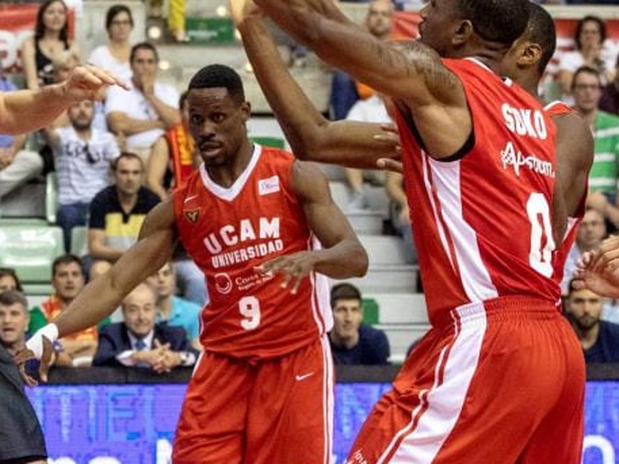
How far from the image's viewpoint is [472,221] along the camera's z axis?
557 cm

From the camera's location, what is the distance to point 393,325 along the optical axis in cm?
1576

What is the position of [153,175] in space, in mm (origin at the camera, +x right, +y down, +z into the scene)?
(-1177, -431, 15372)

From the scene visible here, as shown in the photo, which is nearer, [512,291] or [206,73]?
[512,291]

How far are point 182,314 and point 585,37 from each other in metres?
5.12

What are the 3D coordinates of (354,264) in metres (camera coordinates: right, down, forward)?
(0.16, 0.12, 7.24)

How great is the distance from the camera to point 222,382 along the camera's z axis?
7590mm

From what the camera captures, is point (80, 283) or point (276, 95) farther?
point (80, 283)

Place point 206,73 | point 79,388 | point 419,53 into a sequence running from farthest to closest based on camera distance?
point 79,388 → point 206,73 → point 419,53

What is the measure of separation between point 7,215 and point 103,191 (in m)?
1.50

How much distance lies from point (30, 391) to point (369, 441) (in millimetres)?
6914

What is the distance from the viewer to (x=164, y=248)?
25.3ft

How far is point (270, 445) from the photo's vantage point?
24.6 feet

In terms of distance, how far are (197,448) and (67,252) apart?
7713 millimetres

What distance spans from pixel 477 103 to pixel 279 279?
6.84 feet

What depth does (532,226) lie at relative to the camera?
565 cm

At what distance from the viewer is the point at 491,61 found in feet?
19.0

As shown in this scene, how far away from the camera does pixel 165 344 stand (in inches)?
510

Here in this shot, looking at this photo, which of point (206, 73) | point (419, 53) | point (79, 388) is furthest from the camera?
point (79, 388)

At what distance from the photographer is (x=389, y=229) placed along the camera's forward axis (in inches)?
668

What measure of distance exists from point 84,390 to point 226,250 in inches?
200

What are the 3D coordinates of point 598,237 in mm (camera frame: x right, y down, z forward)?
(2050, 41, 14711)

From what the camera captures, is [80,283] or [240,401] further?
[80,283]
